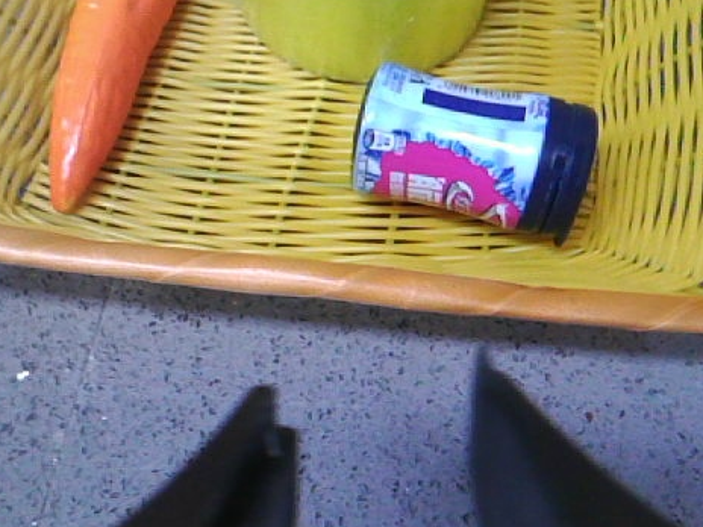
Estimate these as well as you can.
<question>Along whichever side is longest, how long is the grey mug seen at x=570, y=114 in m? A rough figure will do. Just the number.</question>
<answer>no grey mug in view</answer>
<question>I need the length of the dark cap seen at x=561, y=170. I need it in m. A rough figure will do. Just the number.</question>
<answer>0.04</answer>
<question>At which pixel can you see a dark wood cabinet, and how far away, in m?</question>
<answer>not found</answer>
<question>I'd like the distance from the camera to the orange plastic carrot seen at x=115, y=31. I need it in m. A rough figure will do. Just the number.</question>
<answer>0.29</answer>
